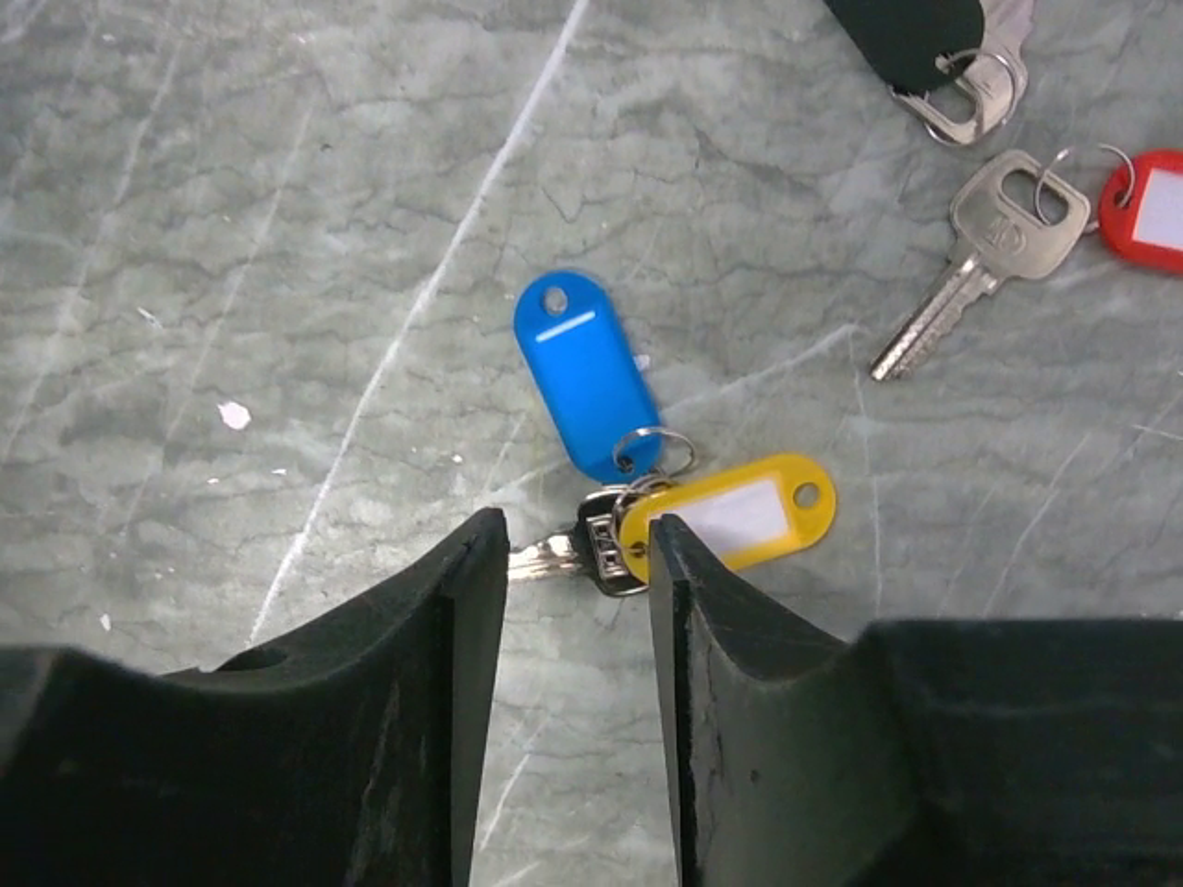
The blue-tagged key at pixel 573,342 has a width of 0.8 in.
The actual length of the blue-tagged key at pixel 573,342 is close to 1.9 in.
The blue-tagged key at pixel 573,342 sits 6.2 in from the camera.
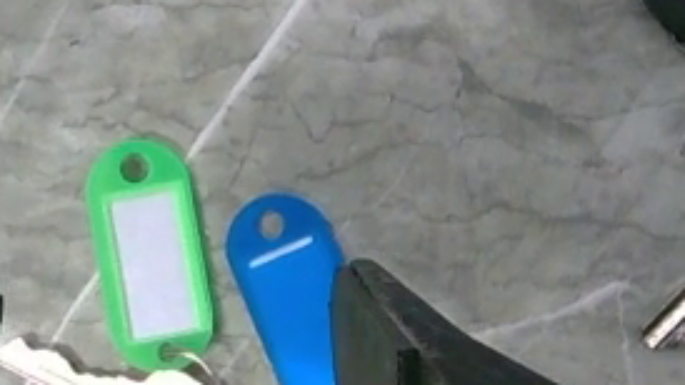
The green tag at pixel 141,188 has a width of 0.9 in.
The actual length of the green tag at pixel 141,188 is close to 1.9 in.
The green tag at pixel 141,188 sits 8.2 in from the camera.
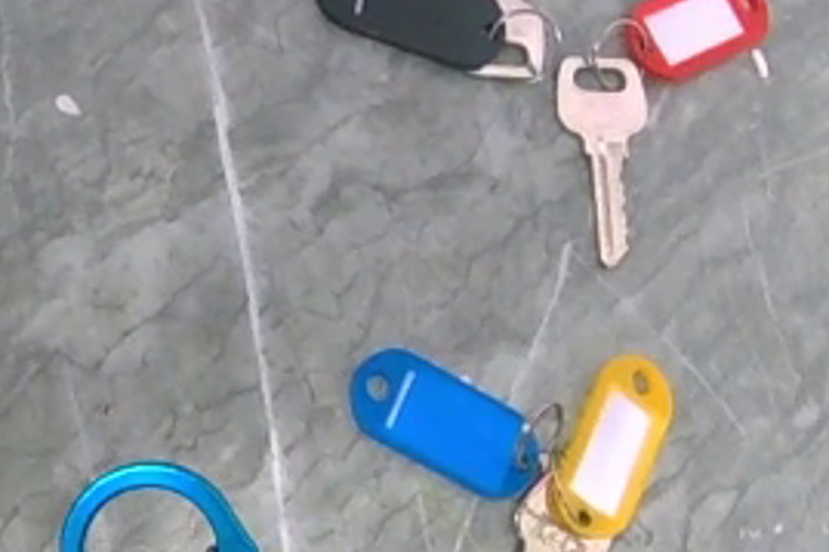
The blue-tagged key at pixel 414,408 sits 10.7 in from the camera.
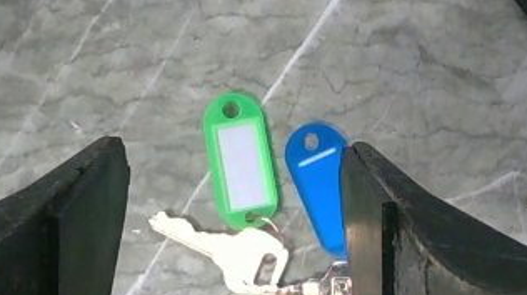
The green tag at pixel 235,127 sits 9.4 in from the camera.
